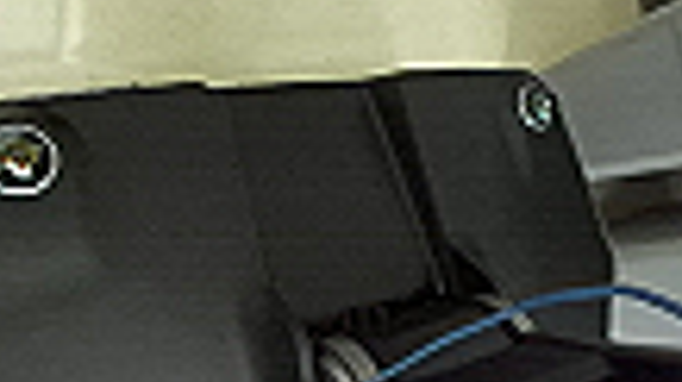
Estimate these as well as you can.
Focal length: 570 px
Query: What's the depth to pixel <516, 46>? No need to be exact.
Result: 110 cm
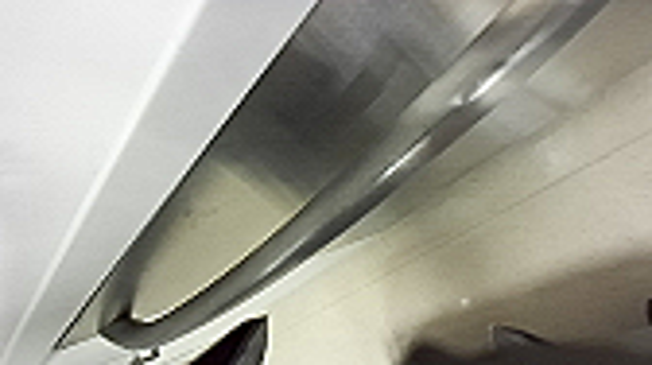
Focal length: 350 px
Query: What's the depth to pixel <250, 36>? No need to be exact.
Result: 13 cm
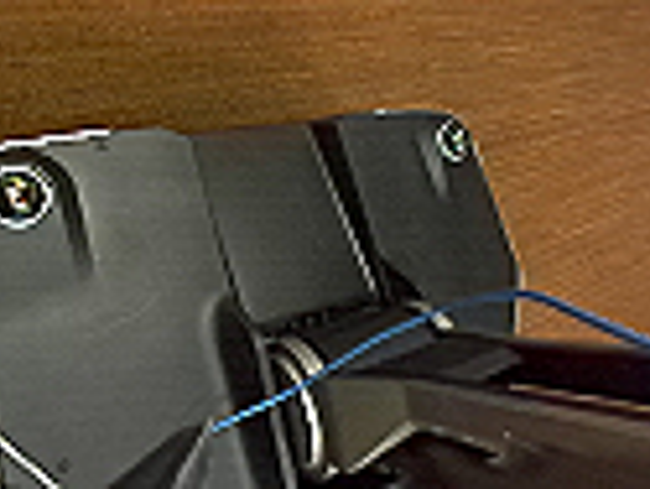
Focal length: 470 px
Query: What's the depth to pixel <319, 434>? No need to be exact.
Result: 39 cm
